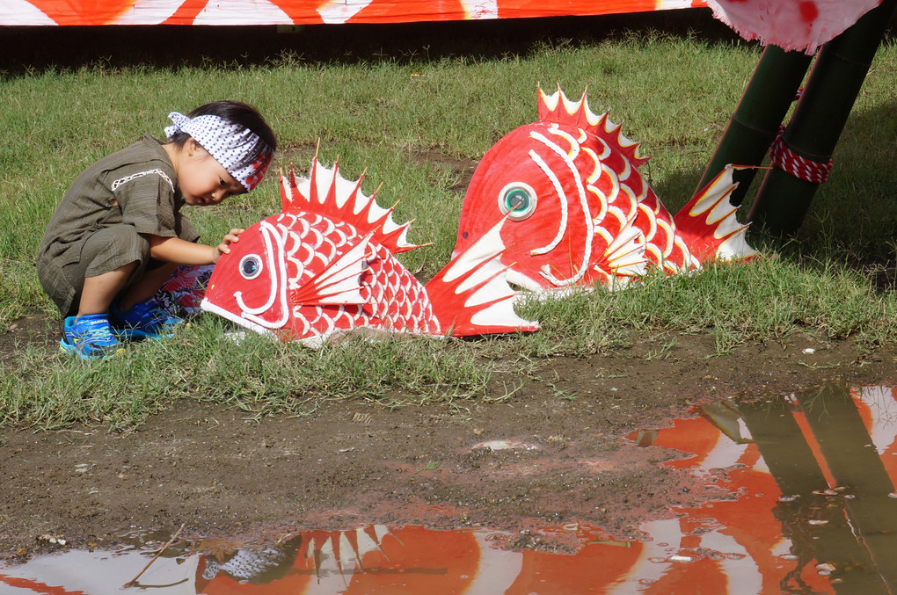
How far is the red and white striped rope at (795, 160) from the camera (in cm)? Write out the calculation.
Edges: (773, 141), (827, 179)
True span ≈ 27.7 cm
Span in the image = √((827 − 773)² + (179 − 141)²) = 66 px
Focal length ≈ 1800 px
Depth = focal length × true span ÷ span in the image = 1800 × 27.7 ÷ 66 = 755.5 cm
